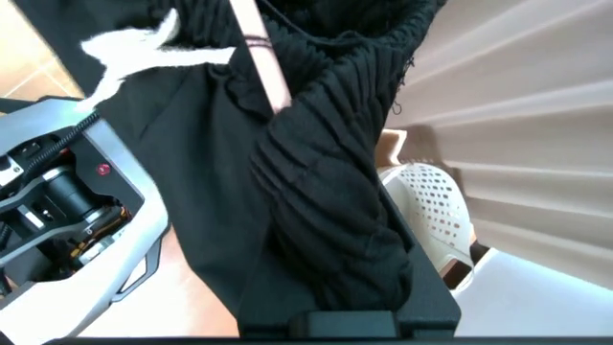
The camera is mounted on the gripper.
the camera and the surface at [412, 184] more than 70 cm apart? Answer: Yes.
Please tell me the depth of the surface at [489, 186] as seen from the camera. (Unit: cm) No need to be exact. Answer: 104 cm.
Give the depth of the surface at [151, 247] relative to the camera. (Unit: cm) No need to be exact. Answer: 91 cm.
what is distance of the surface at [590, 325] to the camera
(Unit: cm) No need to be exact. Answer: 93 cm.
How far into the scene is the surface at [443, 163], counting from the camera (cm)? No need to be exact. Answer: 118 cm.
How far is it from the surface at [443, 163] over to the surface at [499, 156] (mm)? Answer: 264 mm.
